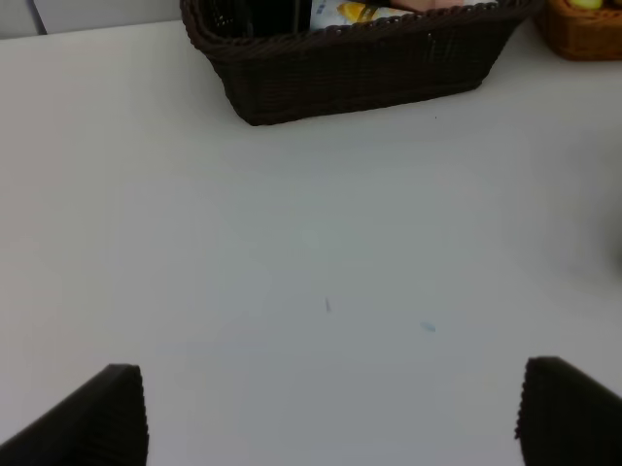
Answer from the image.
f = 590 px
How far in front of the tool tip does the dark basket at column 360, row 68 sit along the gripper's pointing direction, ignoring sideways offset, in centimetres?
41.5
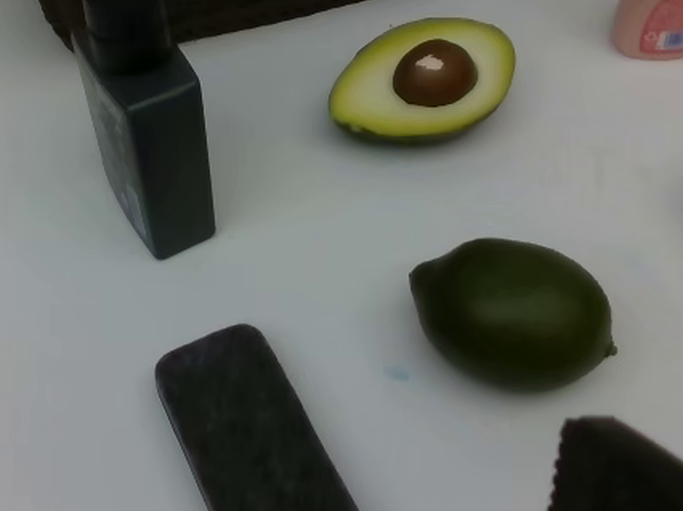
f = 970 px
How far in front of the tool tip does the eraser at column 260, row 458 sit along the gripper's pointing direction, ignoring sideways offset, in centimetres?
21.6
